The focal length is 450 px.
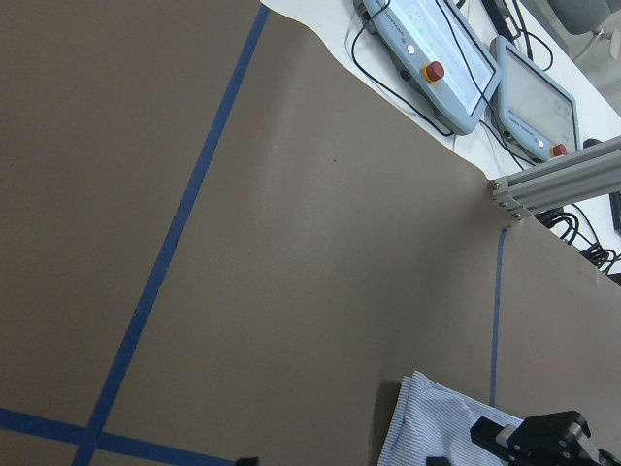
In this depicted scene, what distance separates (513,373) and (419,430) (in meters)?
0.186

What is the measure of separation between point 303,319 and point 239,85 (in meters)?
0.215

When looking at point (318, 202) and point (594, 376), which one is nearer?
point (318, 202)

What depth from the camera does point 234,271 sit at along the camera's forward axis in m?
0.359

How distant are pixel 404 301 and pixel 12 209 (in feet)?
1.136

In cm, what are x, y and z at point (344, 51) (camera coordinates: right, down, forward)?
(5.0, -27.0, 66.3)

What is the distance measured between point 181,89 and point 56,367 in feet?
0.743

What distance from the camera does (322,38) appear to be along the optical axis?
2.107 ft

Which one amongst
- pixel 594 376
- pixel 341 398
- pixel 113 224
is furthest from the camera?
pixel 594 376

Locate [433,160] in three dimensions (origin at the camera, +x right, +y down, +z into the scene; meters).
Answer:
(0.149, -0.091, 0.549)

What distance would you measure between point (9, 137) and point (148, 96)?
10.3 centimetres

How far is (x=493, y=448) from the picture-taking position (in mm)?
399

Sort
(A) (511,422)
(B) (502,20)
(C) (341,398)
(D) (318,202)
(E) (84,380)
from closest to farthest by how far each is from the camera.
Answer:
(E) (84,380) < (C) (341,398) < (D) (318,202) < (A) (511,422) < (B) (502,20)

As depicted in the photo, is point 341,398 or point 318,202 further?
point 318,202

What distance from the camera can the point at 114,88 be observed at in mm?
336

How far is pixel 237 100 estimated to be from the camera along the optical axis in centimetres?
39.9

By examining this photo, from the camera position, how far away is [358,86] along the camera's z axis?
0.499 m

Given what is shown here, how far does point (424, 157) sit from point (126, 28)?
1.127ft

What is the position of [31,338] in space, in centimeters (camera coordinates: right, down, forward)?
(-16.8, 6.2, 27.0)

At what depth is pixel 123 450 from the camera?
11.20 inches

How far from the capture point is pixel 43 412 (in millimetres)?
265

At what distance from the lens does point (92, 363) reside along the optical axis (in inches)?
11.24

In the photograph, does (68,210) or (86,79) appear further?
(86,79)
